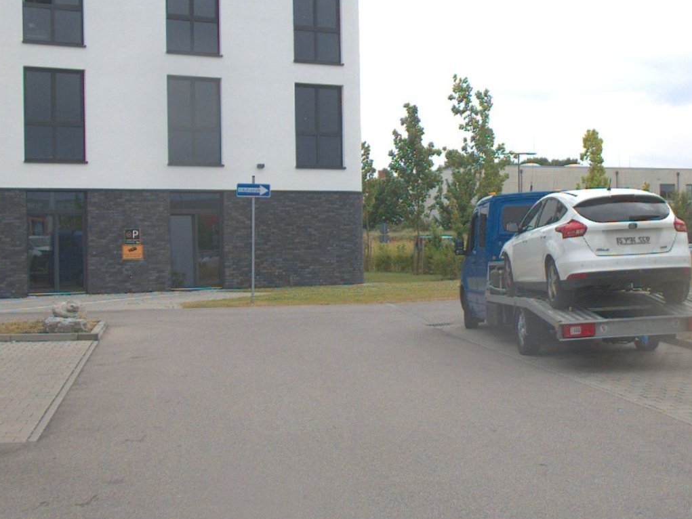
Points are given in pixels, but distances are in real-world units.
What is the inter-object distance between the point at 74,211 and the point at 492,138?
1511 cm

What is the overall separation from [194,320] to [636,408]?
42.6ft

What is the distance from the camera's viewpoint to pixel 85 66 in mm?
31580

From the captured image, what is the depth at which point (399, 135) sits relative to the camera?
45.1m

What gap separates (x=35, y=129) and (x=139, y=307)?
770cm

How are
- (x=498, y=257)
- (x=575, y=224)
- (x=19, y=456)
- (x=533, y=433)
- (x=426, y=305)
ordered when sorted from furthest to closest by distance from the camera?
(x=426, y=305) → (x=498, y=257) → (x=575, y=224) → (x=533, y=433) → (x=19, y=456)

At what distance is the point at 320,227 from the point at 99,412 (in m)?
24.7

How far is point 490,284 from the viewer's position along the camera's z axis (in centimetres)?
1725

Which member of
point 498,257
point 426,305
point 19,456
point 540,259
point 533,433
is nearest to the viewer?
point 19,456

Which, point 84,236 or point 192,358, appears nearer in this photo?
point 192,358

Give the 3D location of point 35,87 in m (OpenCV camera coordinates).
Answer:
(-8.79, -4.65, 31.36)

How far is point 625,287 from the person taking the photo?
44.0 feet

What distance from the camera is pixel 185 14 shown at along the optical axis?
109ft

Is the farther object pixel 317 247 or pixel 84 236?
pixel 317 247

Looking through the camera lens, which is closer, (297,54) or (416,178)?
(297,54)

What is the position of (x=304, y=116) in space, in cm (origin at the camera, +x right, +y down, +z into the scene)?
(-132, -439, 3515)

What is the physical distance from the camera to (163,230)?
32593 mm

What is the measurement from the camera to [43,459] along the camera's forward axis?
7.92 metres

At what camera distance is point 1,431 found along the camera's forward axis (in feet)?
30.5

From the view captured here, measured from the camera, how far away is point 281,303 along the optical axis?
26.5 metres

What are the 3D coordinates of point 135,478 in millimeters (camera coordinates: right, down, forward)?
(-1367, 1358, 7242)

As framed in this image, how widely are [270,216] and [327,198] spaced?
201cm

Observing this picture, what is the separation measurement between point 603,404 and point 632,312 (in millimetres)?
4457
